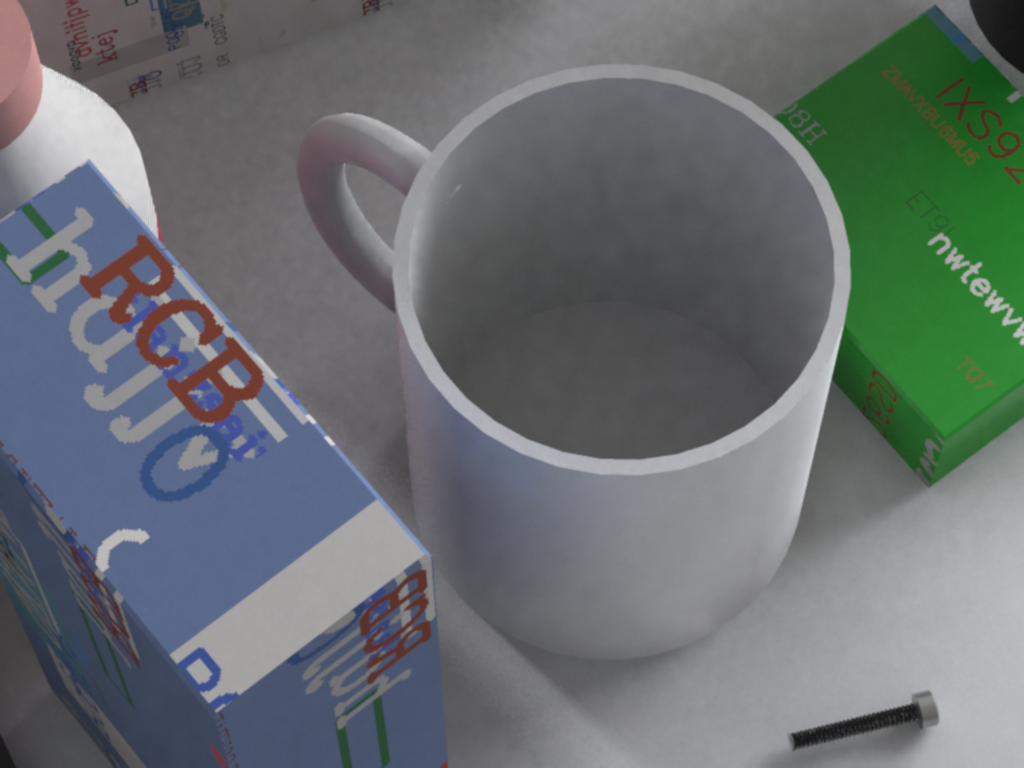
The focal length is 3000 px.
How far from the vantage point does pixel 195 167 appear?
684 millimetres

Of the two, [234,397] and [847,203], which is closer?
[234,397]

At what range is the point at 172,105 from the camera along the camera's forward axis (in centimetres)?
69.0

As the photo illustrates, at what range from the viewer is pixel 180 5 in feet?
2.179

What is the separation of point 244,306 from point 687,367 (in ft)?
0.327

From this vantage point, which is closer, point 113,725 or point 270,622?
point 270,622

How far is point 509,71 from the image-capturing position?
0.694 metres

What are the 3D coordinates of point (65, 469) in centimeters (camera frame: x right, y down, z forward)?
(-6.7, 1.3, 45.0)

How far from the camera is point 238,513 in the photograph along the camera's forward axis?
1.466 ft

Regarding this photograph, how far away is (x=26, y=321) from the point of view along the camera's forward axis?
0.460 metres

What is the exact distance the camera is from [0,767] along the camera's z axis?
0.615 metres

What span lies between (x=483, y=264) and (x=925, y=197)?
0.327 feet

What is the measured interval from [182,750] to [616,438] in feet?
0.594

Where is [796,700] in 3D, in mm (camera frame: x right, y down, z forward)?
(60, 67, 632)

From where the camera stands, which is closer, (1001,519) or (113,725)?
(113,725)

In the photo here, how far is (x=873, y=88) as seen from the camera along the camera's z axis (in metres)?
0.661

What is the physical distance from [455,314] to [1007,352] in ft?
0.384
